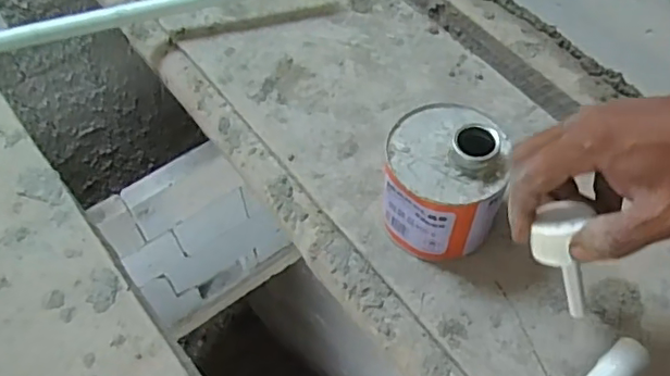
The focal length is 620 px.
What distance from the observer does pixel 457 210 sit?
0.46m

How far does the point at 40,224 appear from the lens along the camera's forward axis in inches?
21.81

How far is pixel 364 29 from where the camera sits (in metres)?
0.70

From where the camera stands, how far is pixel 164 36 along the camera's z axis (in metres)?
0.72

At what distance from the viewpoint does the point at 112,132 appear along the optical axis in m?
2.60

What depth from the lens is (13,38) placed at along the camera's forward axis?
0.67 metres

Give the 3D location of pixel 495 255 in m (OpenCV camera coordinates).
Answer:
(0.136, 0.058, 0.525)

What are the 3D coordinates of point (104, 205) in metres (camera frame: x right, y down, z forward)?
(-0.681, 0.053, 1.829)

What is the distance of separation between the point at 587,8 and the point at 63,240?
0.71 meters

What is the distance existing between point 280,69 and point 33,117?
6.539 ft

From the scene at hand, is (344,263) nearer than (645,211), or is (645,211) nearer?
(645,211)

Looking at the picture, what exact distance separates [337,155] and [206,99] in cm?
17.1

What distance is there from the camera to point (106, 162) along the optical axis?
2.65 meters

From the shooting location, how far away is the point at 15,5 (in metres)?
2.04

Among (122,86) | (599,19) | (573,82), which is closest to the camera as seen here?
(573,82)

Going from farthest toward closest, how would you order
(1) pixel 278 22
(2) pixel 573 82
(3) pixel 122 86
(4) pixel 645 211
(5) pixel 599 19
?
(3) pixel 122 86 > (5) pixel 599 19 > (1) pixel 278 22 > (2) pixel 573 82 > (4) pixel 645 211

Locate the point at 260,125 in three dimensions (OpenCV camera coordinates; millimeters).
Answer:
(-76, -63, 626)

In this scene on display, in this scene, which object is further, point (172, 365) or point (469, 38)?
point (469, 38)

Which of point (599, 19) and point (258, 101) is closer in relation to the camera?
point (258, 101)

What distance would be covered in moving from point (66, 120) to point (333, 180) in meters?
2.14

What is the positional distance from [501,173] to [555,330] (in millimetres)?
133

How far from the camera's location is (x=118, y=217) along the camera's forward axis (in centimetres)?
184.8

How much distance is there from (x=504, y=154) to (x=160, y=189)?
58.18 inches
